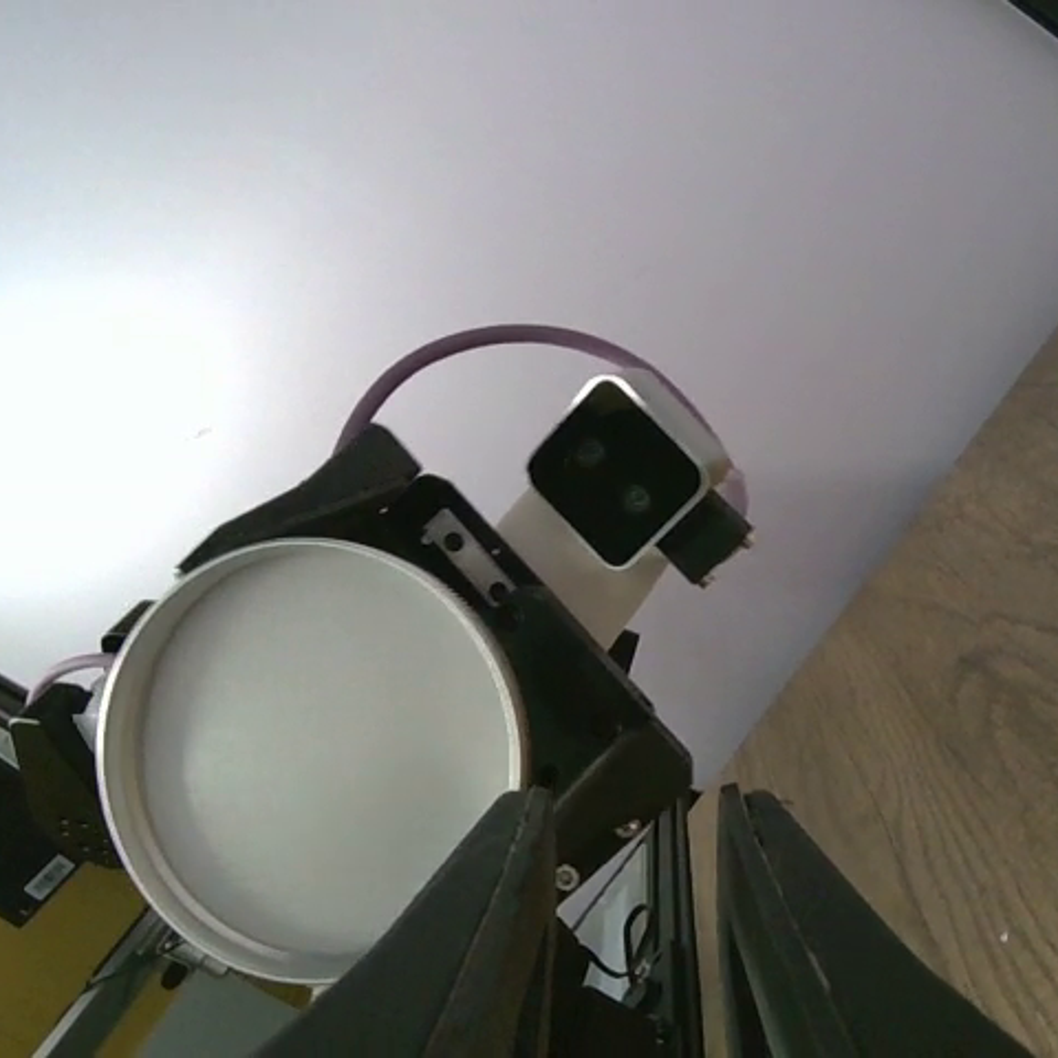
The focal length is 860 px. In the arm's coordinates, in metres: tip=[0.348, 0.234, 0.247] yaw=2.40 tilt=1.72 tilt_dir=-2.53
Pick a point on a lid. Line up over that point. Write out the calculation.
Lid: pixel (307, 739)
Where the gripper would land: right of the picture
Error right in the picture ≈ -0.053 m
Error up in the picture ≈ 0.072 m
Picture right, in the arm's axes = (cos(yaw), sin(yaw)) = (cos(2.40), sin(2.40)) = (-0.737, 0.675)
Picture up, in the arm's axes = (-sin(yaw), cos(yaw)) = (-0.675, -0.737)
Move = error right · picture right + error up · picture up = -0.053 · (-0.737, 0.675) + 0.072 · (-0.675, -0.737) = (-0.010, -0.089) m
Goal = tip + move = (0.348, 0.234) + (-0.010, -0.089) = (0.338, 0.145) m
Distance to move = √((-0.010)² + (-0.089)²) = 0.090 m
Already lined up (within 0.02 m)? 0.090 ≥ 0.02, so no
